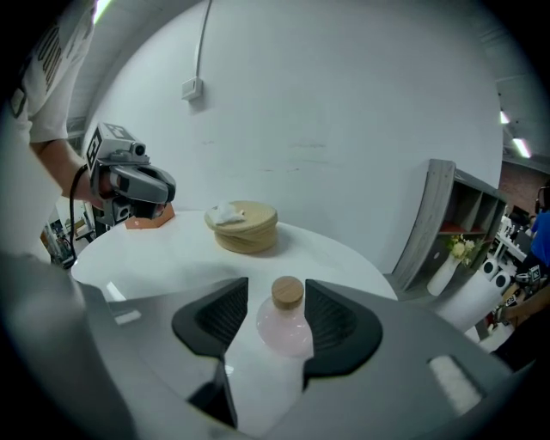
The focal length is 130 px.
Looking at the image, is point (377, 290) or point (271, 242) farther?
point (271, 242)

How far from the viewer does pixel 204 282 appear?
0.246m

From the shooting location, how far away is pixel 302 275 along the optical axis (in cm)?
25.9

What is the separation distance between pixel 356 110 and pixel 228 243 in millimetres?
613

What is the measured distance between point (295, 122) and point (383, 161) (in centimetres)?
37.0

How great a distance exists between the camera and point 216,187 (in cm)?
56.8

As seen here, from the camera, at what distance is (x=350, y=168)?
43.5 centimetres

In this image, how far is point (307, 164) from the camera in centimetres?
46.0

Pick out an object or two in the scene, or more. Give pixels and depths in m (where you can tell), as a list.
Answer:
- round woven straw mat [247, 231]: 0.274 m
- white round table [164, 253]: 0.321 m
- small glass bottle [285, 326]
- crumpled white scrap [225, 212]: 0.291 m

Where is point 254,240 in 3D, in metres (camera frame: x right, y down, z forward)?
(-0.050, 0.053, 0.293)

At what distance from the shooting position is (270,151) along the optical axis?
0.466 meters

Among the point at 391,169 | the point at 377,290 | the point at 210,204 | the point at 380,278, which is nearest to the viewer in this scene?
the point at 377,290

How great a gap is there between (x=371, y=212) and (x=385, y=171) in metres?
0.179

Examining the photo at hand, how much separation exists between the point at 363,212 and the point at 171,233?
2.590 feet

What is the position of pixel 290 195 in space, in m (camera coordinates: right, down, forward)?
(0.055, -0.089, 0.521)

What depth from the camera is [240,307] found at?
0.082 meters

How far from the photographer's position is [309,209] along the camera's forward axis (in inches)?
20.80

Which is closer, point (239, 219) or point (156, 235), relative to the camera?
point (239, 219)
